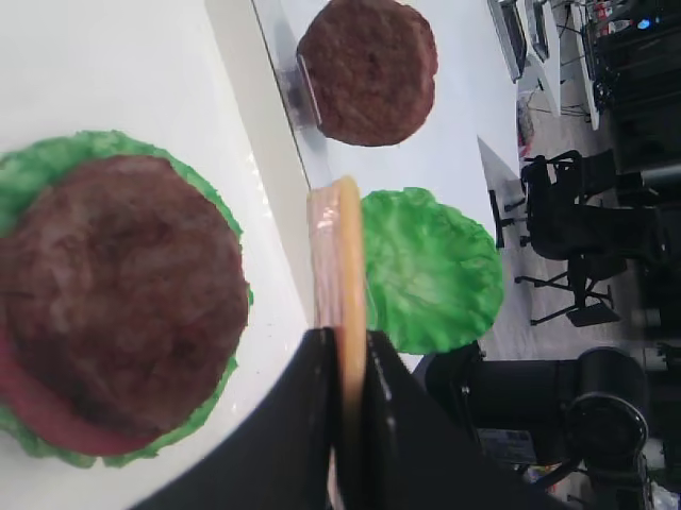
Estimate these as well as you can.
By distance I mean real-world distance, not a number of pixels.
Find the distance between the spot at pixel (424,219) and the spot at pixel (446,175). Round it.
25 cm
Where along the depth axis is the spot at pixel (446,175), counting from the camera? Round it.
57 cm
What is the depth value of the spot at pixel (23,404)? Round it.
14 cm
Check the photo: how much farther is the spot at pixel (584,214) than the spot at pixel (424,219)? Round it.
254 cm
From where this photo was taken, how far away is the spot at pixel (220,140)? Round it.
28 cm
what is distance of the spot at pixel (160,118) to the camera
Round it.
24 cm
